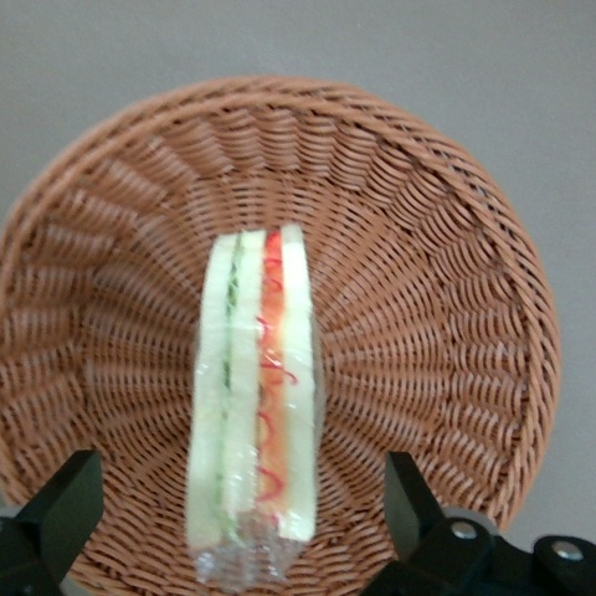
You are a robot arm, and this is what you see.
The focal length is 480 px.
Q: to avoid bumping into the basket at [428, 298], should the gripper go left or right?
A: left
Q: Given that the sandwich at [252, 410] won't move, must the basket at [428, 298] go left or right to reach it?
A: left
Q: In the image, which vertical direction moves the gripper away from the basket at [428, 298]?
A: down
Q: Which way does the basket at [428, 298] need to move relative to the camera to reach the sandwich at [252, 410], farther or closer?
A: closer
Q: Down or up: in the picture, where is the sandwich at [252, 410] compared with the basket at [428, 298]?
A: down
